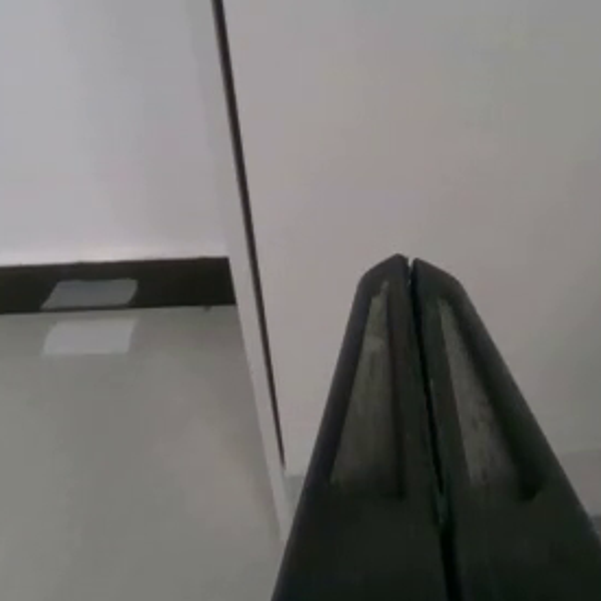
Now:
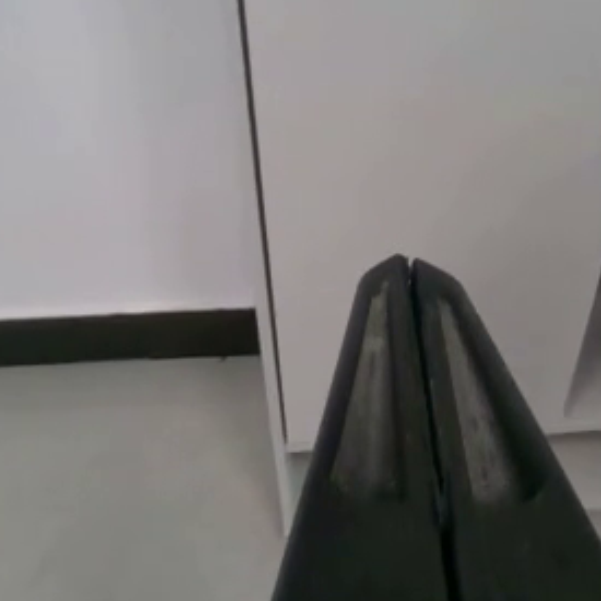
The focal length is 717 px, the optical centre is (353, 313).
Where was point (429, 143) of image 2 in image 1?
[497, 138]
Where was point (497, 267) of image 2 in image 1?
[567, 287]
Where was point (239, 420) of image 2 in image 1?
[228, 391]
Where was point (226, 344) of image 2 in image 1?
[208, 293]
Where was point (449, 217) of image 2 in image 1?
[512, 231]
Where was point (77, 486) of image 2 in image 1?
[43, 473]
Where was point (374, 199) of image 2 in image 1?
[412, 209]
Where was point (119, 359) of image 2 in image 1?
[87, 310]
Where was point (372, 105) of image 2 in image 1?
[419, 88]
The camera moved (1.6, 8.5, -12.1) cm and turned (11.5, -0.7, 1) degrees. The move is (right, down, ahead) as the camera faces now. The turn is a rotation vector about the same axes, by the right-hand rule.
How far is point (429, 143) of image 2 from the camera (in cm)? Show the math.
In image 1: (497, 138)
Lens distortion: small
Corrected for the turn = (497, 138) rotated by (-11.5, 0.7, -1) degrees = (500, 283)
Shift in y = 283 - 143 = 140 px
Pixels from centre = 283 - 313 = -30 px
Depth = (focal length × move down - pixels from centre × move ahead) / shift = (717 × 8.5 - (-30) × (-12.1)) / 140 = (6094.5 - 363) / 140 = 5731.5 / 140 = 40.9 cm
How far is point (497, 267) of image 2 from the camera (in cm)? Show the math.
In image 1: (567, 287)
Lens distortion: small
Corrected for the turn = (567, 287) rotated by (-11.5, 0.7, -1) degrees = (580, 428)
Shift in y = 428 - 267 = 161 px
Pixels from centre = 428 - 313 = 115 px
Depth = (focal length × move down - pixels from centre × move ahead) / shift = (717 × 8.5 - 115 × (-12.1)) / 161 = (6094.5 - (-1391.5)) / 161 = 7486 / 161 = 46.5 cm
